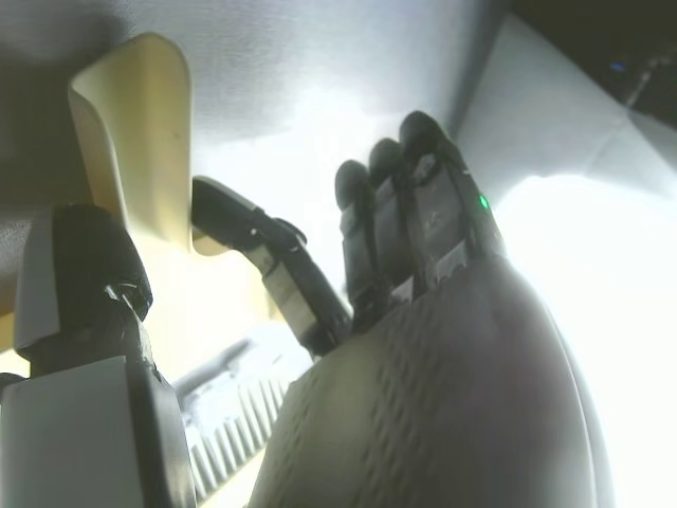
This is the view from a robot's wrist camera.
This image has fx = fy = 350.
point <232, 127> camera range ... 15.6 centimetres
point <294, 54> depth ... 16.1 centimetres
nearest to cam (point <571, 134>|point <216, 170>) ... point <216, 170>
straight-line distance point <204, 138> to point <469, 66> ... 25.4 centimetres
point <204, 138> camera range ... 14.9 centimetres
